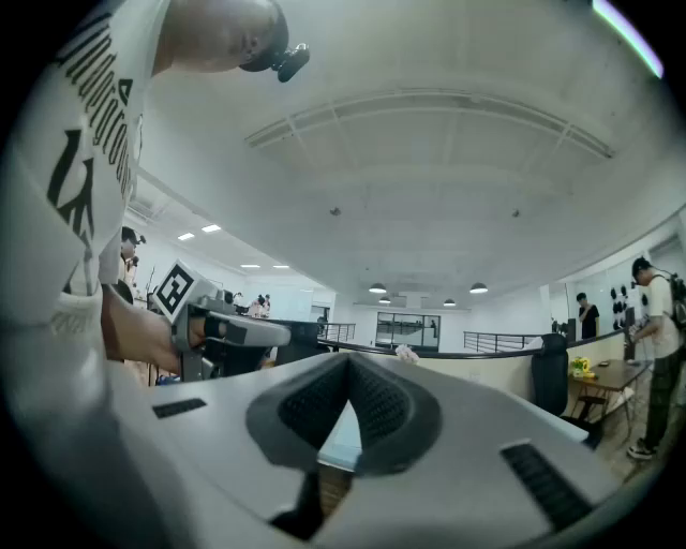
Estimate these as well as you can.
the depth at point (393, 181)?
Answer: 259.3cm
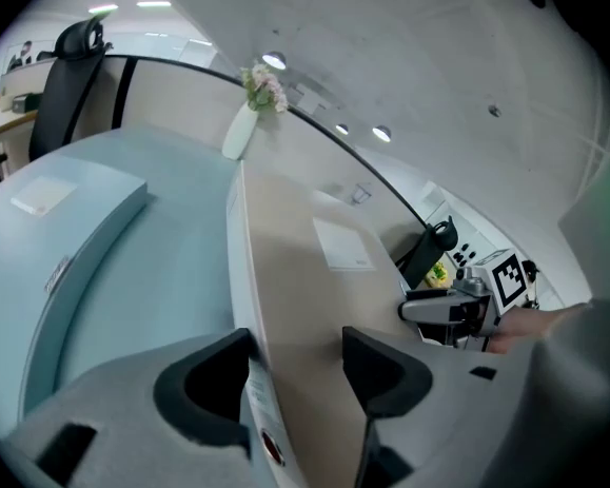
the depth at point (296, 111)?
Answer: 47.8cm
